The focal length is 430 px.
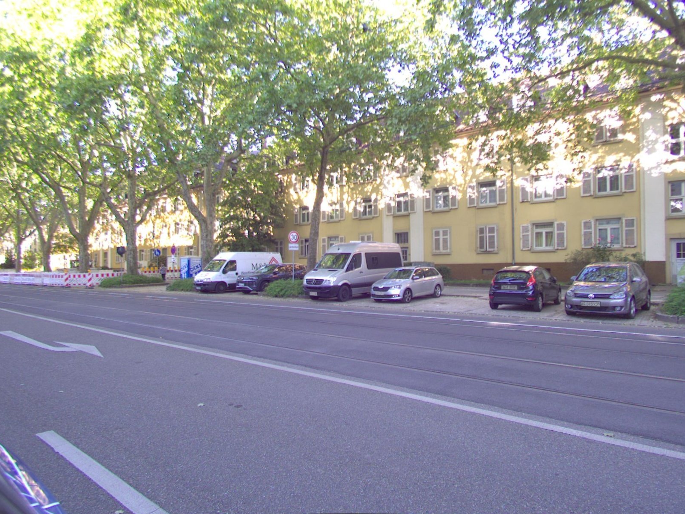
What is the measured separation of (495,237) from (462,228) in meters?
2.44

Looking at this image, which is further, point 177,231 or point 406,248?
point 177,231

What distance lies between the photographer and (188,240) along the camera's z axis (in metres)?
50.6

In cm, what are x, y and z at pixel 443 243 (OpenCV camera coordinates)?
(713, -90, 2989)

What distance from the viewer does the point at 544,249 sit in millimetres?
25670

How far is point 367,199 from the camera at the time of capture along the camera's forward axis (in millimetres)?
34485

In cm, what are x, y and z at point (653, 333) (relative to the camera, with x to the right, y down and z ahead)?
(630, 152, 848)

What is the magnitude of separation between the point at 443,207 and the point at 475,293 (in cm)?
1086

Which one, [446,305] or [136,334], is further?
[446,305]

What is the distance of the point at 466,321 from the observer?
425 inches

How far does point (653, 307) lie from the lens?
13946 millimetres

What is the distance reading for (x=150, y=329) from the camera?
10.2m

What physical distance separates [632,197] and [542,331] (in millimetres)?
18315

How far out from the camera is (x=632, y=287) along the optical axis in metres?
11.8

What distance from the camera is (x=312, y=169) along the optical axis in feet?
82.5

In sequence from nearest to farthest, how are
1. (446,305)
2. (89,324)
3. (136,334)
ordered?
(136,334) < (89,324) < (446,305)

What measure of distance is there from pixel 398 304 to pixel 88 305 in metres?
12.6

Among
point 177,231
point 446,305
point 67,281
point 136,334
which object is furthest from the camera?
point 177,231

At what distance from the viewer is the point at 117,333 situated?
9.69 metres

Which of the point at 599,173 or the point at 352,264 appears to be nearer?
the point at 352,264

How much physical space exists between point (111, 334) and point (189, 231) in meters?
43.4

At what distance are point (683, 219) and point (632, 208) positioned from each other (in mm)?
2319

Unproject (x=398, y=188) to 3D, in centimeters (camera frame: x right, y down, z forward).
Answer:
(429, -507, 3231)
